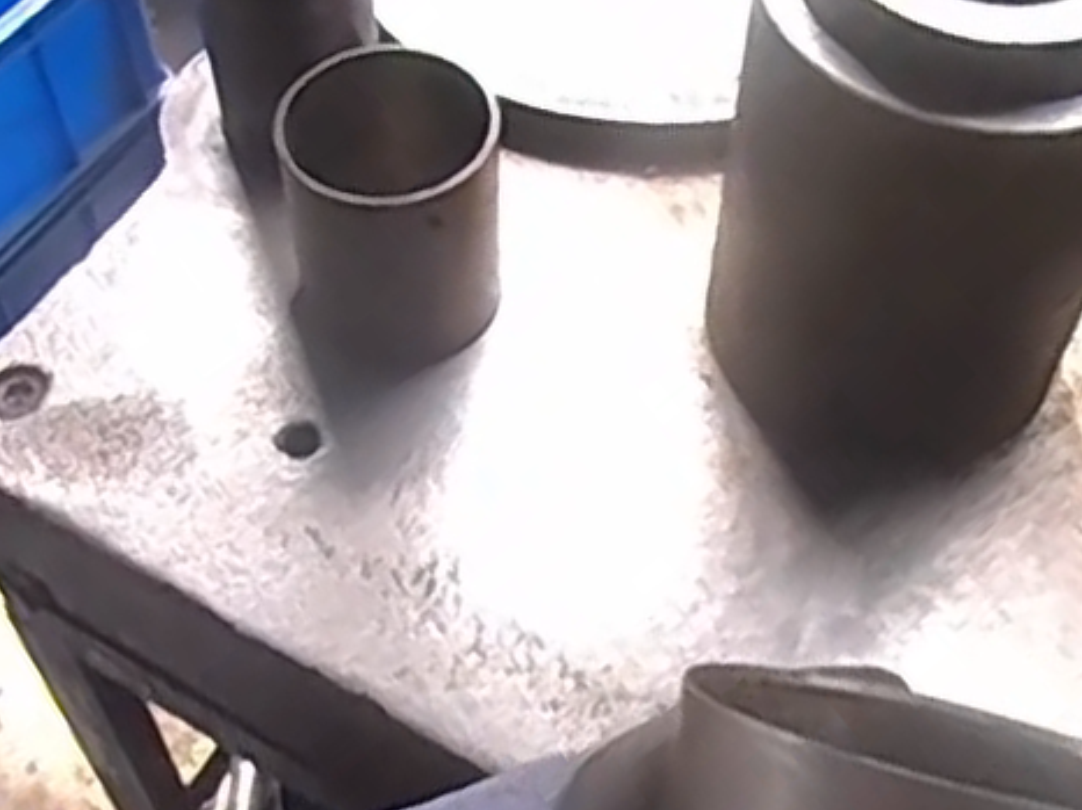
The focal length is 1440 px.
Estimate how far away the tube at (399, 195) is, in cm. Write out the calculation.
Opposite edges: (383, 43), (381, 385)
Real size: about 11.4 cm
Size in pixels = sqrt((383 - 381)^2 + (385 - 43)^2) = 342 px
Distance = focal length * real size / size in pixels = 1440 * 11.4 / 342 = 48.0 cm
